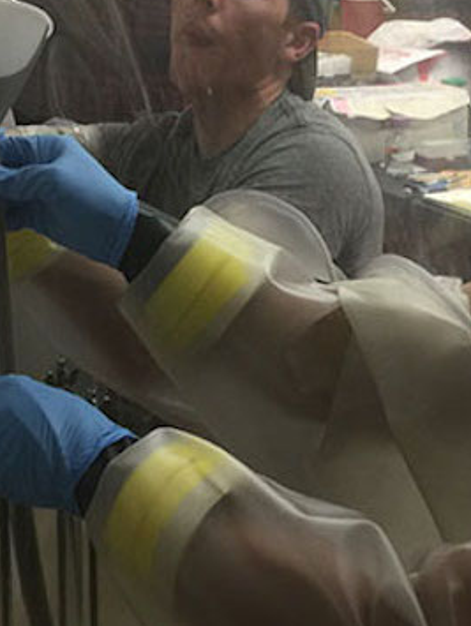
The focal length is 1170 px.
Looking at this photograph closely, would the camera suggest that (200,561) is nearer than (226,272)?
Yes

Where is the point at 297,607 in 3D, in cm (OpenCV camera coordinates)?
(4, 21, 83)

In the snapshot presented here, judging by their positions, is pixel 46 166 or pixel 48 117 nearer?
pixel 46 166

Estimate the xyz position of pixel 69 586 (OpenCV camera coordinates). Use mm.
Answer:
(-173, 286, 1210)

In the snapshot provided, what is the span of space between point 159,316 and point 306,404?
0.54ft

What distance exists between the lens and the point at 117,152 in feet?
5.05

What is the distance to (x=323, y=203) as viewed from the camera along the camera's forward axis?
1073 mm

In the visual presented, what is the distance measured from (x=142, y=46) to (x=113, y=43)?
0.31 ft

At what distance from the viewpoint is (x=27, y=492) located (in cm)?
103

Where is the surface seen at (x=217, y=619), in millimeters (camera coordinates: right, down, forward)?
(-13, 230, 866)

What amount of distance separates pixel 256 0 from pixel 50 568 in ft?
2.00

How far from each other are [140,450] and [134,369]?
1.25ft

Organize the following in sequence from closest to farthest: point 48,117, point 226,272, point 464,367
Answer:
1. point 464,367
2. point 226,272
3. point 48,117

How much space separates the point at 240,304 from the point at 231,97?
1.05ft

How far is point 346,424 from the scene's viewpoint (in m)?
0.96

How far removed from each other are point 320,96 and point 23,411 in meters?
0.39

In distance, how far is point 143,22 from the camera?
1.43m

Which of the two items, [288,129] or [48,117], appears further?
[48,117]

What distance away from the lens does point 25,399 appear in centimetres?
104

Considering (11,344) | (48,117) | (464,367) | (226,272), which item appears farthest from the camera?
(48,117)

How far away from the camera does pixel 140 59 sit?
1491mm

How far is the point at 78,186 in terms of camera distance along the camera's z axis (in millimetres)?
1133

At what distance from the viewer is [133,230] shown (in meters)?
1.12
